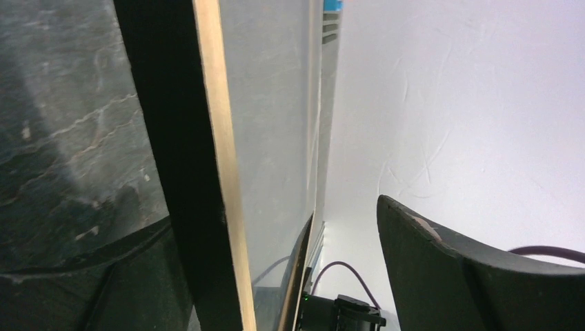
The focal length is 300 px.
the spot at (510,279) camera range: 6cm
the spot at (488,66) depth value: 65cm
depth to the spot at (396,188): 76cm
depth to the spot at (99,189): 11cm
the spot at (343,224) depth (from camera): 82cm
